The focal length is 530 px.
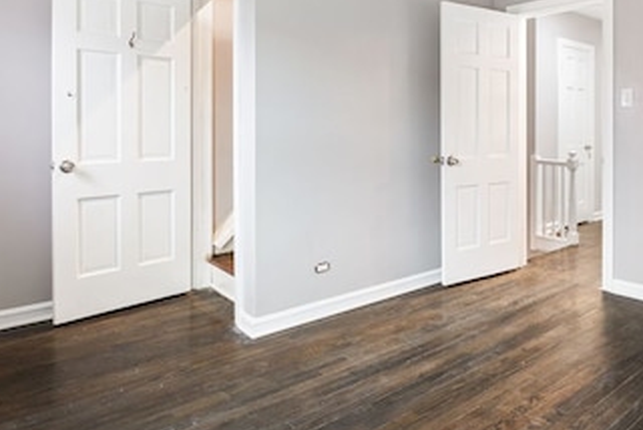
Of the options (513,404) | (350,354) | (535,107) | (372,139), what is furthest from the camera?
(535,107)

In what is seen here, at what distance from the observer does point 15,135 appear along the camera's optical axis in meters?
3.52

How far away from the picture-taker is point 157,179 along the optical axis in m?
3.80

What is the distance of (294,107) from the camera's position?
318 centimetres

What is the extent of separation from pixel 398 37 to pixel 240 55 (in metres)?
1.11

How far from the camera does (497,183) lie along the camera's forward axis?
3.89 meters

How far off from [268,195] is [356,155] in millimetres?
650

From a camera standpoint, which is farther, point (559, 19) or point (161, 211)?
point (559, 19)

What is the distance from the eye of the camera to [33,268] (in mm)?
3676

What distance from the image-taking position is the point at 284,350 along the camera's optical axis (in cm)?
301

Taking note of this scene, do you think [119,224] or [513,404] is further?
[119,224]

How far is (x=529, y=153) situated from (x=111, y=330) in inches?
140

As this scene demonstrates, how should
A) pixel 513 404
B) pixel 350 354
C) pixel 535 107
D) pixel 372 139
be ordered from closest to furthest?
1. pixel 513 404
2. pixel 350 354
3. pixel 372 139
4. pixel 535 107

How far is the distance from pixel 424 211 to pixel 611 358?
5.48 feet

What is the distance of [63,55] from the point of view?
11.2 ft

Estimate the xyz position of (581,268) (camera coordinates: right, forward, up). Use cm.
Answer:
(214, 405, -45)

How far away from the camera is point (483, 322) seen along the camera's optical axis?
123 inches

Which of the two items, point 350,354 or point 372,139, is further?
point 372,139

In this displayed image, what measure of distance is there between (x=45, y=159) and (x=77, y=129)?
29 centimetres

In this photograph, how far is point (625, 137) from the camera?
10.4 ft

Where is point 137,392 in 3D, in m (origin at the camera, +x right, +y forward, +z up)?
(-0.75, 2.71, -0.75)

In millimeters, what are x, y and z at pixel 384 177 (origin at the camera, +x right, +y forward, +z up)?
(452, 3598, 262)

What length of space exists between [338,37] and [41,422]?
93.0 inches
